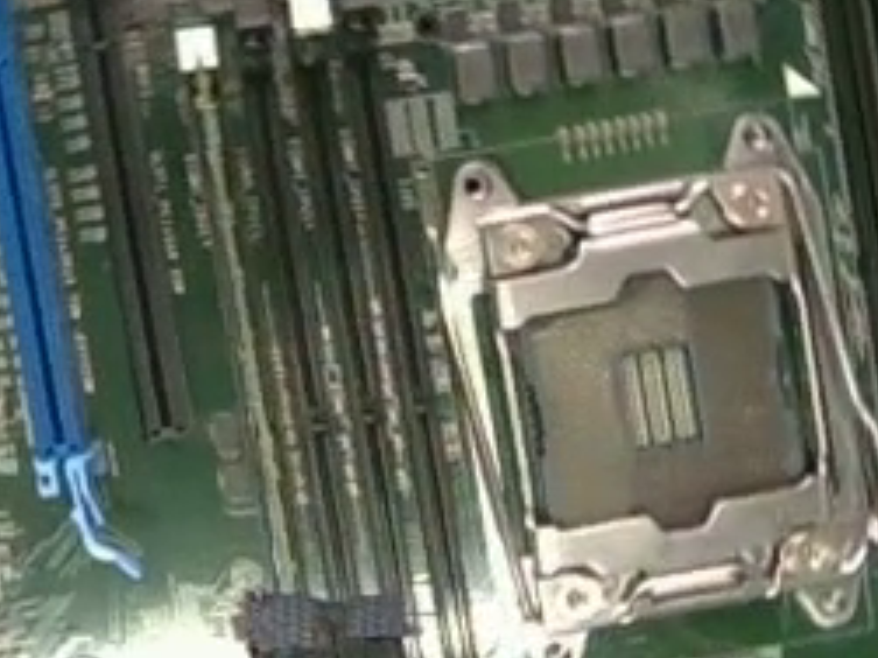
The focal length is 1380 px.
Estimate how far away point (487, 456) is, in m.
0.271
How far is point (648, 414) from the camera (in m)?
0.272
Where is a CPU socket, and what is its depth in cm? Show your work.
Location: (659, 379)
Edge pixels: (623, 192), (697, 605)
Size in the image = √((697 - 623)² + (605 - 192)²) = 420 px
Real size ≈ 8.3 cm
Depth = focal length · real size / size in the image = 1380 · 8.3 / 420 = 27.3 cm
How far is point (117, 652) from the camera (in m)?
0.274
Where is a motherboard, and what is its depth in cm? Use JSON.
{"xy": [176, 204], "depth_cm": 27.3}
